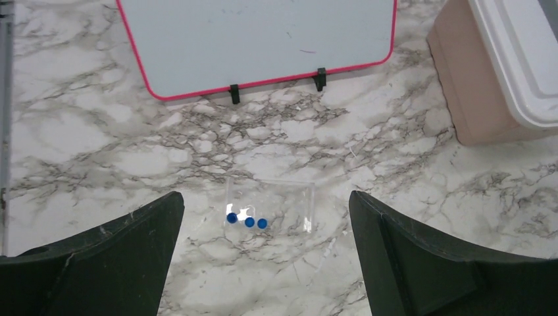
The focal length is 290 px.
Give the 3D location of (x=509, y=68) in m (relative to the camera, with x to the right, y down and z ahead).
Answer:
(0.304, -0.124, 0.376)

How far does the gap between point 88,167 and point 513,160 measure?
2.374ft

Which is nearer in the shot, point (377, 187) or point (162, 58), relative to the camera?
point (162, 58)

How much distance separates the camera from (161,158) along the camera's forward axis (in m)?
0.452

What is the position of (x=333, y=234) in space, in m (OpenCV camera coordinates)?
(0.080, 0.113, 0.444)

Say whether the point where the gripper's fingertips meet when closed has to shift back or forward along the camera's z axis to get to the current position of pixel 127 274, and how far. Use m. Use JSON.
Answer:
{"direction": "back", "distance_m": 0.058}

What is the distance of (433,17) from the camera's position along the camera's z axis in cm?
59.0

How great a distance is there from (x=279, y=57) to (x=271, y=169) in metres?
0.182

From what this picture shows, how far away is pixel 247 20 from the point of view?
1.401ft

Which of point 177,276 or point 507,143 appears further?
point 507,143

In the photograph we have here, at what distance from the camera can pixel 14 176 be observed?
42.4 centimetres

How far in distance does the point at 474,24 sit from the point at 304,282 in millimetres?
474

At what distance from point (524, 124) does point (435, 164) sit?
145mm

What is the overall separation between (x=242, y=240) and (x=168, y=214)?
0.316 metres

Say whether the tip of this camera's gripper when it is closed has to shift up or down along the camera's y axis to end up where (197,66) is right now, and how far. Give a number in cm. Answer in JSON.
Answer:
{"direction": "up", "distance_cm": 16.8}

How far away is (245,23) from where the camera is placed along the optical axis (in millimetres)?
428

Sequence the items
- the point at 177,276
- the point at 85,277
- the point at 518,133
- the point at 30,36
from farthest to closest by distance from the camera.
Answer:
1. the point at 30,36
2. the point at 518,133
3. the point at 177,276
4. the point at 85,277

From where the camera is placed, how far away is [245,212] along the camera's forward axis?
441 millimetres

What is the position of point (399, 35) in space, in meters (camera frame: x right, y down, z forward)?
(0.237, -0.253, 0.568)

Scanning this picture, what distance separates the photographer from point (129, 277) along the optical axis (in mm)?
93

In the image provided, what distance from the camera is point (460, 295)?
62mm

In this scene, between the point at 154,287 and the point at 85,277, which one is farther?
the point at 154,287

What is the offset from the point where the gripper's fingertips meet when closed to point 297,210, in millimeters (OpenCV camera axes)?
(31, 58, 300)

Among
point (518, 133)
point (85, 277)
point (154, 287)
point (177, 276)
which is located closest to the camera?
point (85, 277)

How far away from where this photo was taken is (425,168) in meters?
0.490

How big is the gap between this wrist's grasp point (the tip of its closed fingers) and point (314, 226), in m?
0.312

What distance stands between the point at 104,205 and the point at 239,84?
0.280 m
